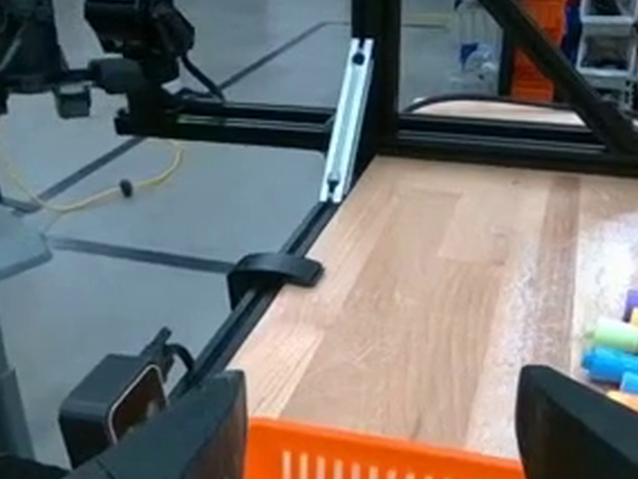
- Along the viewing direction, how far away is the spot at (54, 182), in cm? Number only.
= 286
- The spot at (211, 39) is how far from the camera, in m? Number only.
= 4.42
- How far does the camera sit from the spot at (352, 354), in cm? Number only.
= 42
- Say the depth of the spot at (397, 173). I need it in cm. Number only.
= 65
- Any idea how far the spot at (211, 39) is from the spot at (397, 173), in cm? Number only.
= 401
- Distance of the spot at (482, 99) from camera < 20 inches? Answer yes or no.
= no
